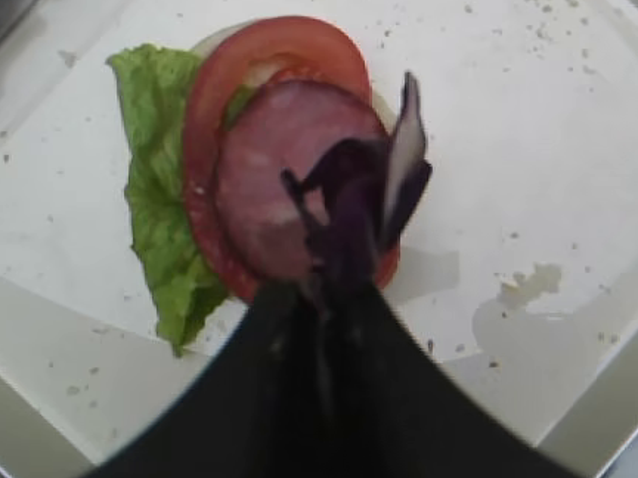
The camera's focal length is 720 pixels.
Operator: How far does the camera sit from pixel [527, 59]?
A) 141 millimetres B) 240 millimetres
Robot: B
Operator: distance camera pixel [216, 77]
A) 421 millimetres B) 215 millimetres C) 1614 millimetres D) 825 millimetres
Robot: B
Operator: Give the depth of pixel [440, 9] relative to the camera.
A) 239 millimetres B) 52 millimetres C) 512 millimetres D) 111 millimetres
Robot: A
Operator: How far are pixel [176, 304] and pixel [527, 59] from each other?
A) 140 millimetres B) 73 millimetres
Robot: A
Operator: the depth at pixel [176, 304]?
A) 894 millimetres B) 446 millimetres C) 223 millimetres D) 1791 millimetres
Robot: C
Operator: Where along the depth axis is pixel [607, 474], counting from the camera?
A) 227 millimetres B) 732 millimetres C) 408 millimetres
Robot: A
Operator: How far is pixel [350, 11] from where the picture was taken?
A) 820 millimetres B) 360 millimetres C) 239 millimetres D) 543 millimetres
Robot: C
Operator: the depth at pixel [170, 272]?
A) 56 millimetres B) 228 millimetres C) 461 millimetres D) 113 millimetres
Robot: B
